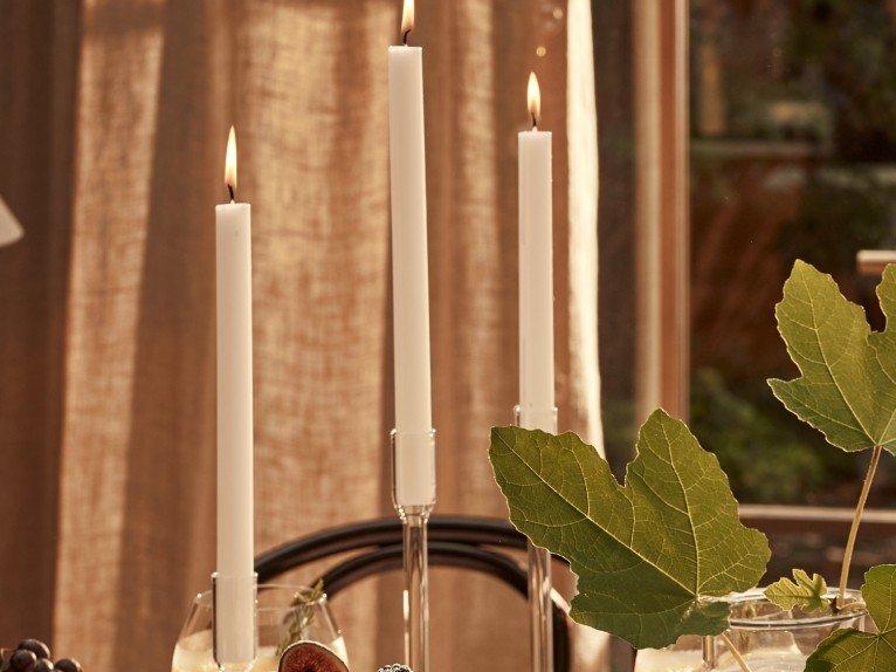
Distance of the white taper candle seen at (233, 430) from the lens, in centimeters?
approx. 191 cm
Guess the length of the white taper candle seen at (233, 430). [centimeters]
approx. 26 cm
